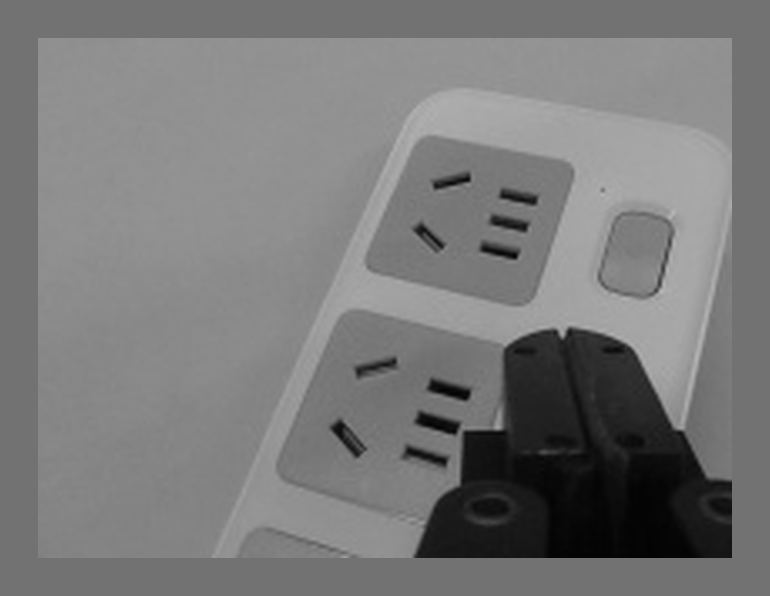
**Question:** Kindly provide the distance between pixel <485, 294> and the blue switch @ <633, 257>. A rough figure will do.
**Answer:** 1 in.

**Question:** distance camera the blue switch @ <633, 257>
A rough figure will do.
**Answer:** 5 in.

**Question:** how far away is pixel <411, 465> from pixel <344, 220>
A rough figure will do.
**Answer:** 3 in.

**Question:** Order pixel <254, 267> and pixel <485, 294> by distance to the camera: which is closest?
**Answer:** Pixel <485, 294>.

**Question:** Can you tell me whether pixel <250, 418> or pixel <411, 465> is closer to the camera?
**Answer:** Pixel <411, 465>.

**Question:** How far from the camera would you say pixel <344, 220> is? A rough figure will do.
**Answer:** 7 in.

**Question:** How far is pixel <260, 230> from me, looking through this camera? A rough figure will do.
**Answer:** 8 in.

